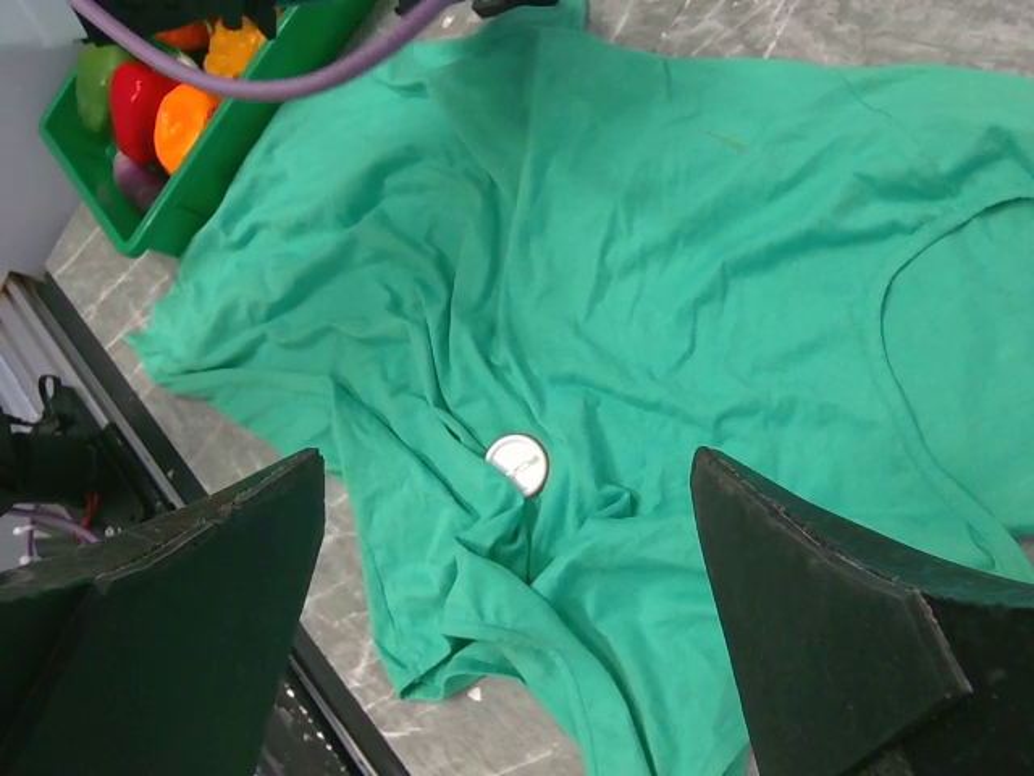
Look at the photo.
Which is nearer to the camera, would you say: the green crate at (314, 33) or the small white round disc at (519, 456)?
small white round disc
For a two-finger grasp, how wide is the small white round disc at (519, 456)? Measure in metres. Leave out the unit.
0.029
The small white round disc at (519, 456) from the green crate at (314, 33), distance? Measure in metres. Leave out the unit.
0.398
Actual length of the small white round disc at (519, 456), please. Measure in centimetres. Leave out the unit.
4.2
